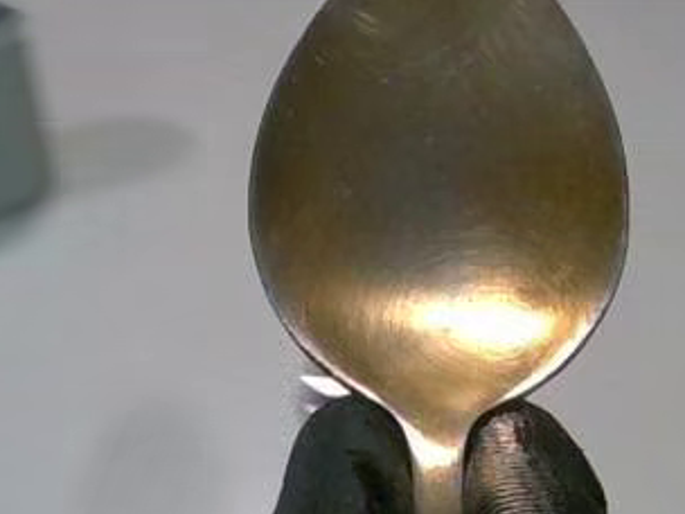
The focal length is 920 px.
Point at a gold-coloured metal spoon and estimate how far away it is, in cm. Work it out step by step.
Location: (438, 208)
Edge pixels: (250, 184), (582, 342)
Span in the image = √((582 - 250)² + (342 - 184)²) = 368 px
Physical span ≈ 4.6 cm
Depth = focal length × physical span / span in the image = 920 × 4.6 / 368 = 11.5 cm
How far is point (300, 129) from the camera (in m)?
0.118
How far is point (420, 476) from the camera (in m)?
0.099
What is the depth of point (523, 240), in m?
0.111
